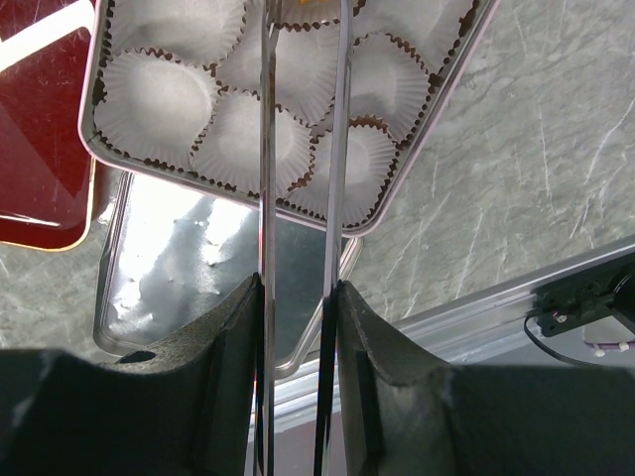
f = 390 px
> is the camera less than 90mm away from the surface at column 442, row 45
no
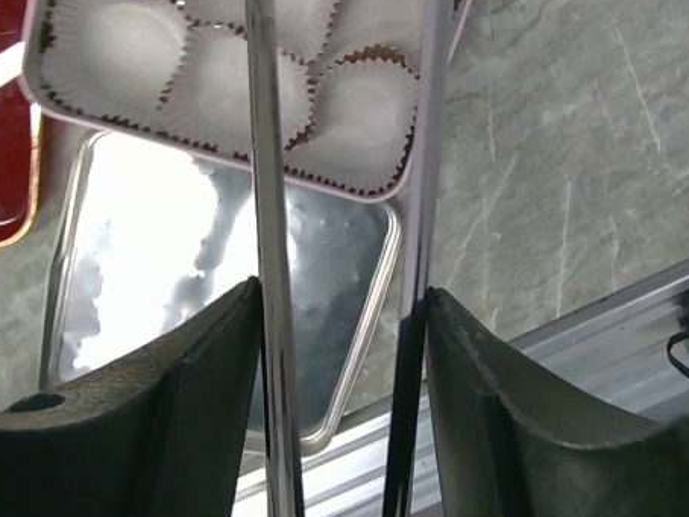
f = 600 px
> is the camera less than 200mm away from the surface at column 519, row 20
no
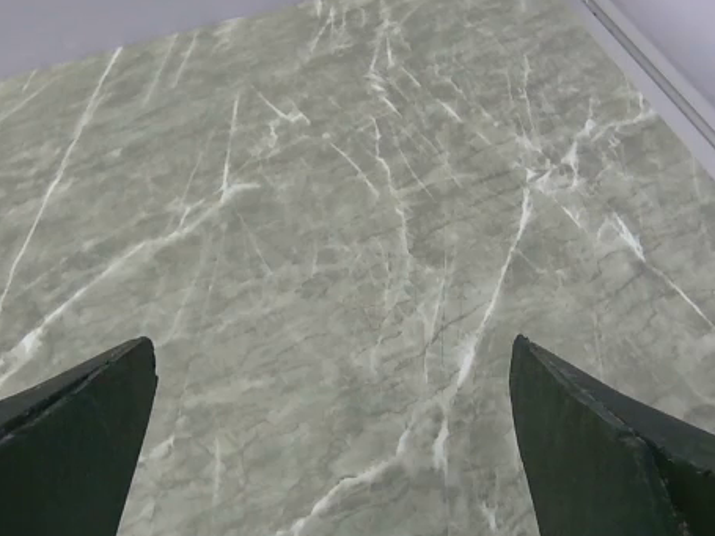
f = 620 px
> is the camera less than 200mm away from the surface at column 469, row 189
no
